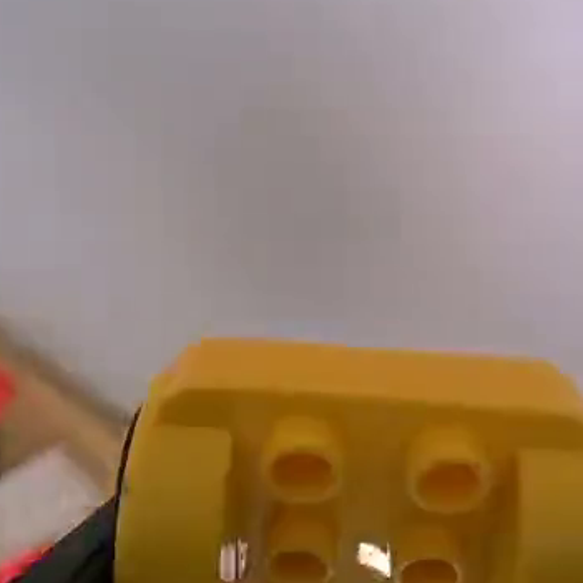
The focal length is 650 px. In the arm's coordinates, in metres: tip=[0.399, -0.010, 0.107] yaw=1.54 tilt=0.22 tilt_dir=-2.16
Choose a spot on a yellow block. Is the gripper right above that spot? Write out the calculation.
Yellow block: pixel (364, 535)
Where the gripper would land: (364, 509)
Gap right in the image ≈ 0.004 m
Gap up in the image ≈ 0.011 m, ignoring height (the point only appears below the landing spot because of the viewpoint)
Image right, in the arm's axes = (cos(yaw), sin(yaw)) = (cos(1.54), sin(1.54)) = (0.031, 1.000)
Image up, in the arm's axes = (-sin(yaw), cos(yaw)) = (-1.000, 0.031)
Move = gap right * image right + gap up * image up = 0.004 * (0.031, 1.000) + 0.011 * (-1.000, 0.031) = (-0.011, 0.004) m
Target = tip + move = (0.399, -0.010) + (-0.011, 0.004) = (0.388, -0.006) m
Length of the move = sqrt((-0.011)^2 + 0.004^2) = 0.012 m
Lined up (within 0.02 m)? 0.012 < 0.02, so yes
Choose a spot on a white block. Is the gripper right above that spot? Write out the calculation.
White block: pixel (34, 507)
Where the gripper would land: (364, 509)
Gap right in the image ≈ -0.163 m
Gap up in the image ≈ -0.116 m
Image right, in the arm's axes = (cos(yaw), sin(yaw)) = (cos(1.54), sin(1.54)) = (0.031, 1.000)
Image up, in the arm's axes = (-sin(yaw), cos(yaw)) = (-1.000, 0.031)
Move = gap right * image right + gap up * image up = -0.163 * (0.031, 1.000) + (-0.116) * (-1.000, 0.031) = (0.111, -0.167) m
Target = tip + move = (0.399, -0.010) + (0.111, -0.167) = (0.510, -0.177) m
Length of the move = sqrt(0.111^2 + (-0.167)^2) = 0.201 m
Lined up (within 0.02 m)? 0.201 >= 0.02, so no
